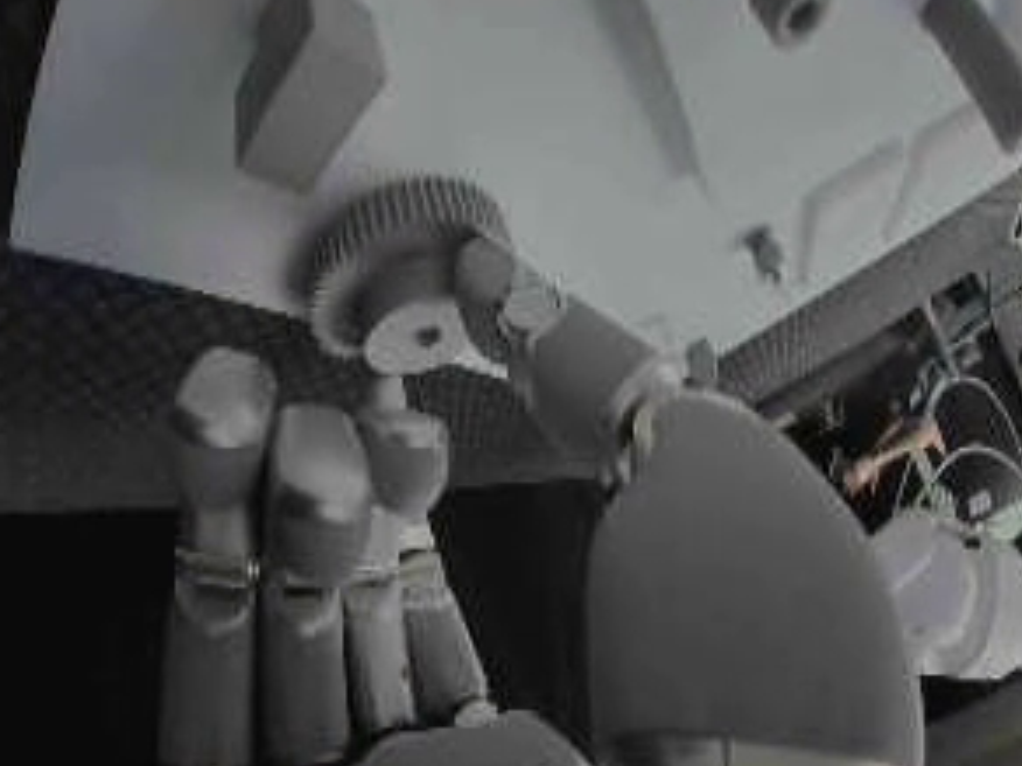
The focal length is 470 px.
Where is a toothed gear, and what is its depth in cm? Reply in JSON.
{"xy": [404, 222], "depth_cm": 10.4}
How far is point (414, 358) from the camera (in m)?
0.136
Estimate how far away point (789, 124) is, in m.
0.115
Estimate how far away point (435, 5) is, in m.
0.070
